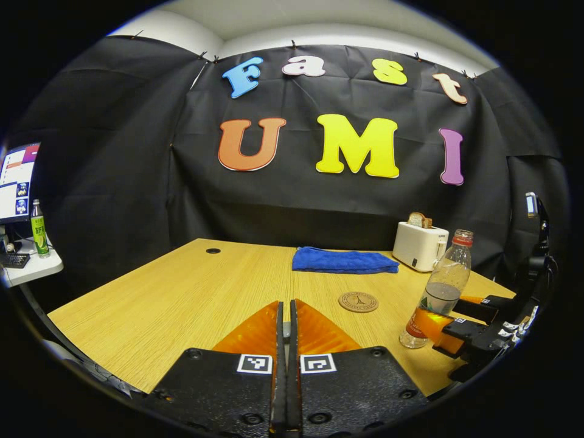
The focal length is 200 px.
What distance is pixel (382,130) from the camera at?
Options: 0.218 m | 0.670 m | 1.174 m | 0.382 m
0.670 m
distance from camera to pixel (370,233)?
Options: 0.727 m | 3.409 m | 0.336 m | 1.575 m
0.727 m
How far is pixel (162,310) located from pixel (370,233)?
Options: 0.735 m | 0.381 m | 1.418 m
0.735 m
